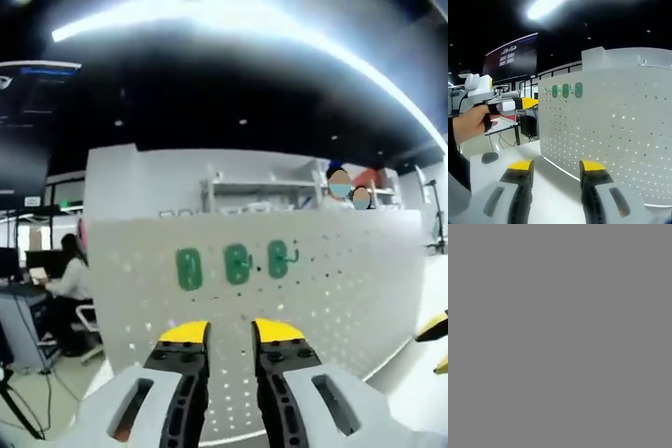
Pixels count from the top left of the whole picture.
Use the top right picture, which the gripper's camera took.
closer to viewer pixel x=621, y=158 vs pixel x=581, y=137:
Pixel x=621, y=158
lens-to-pixel x=572, y=61 distance:
139.1 inches
point-to-point distance pixel x=496, y=52–pixel x=621, y=158:
40.7 inches
measured depth of pixel x=516, y=159:
16.4 inches
depth at pixel x=604, y=46:
85.0 inches
pixel x=496, y=52 or pixel x=484, y=126 farther away:
Pixel x=496, y=52
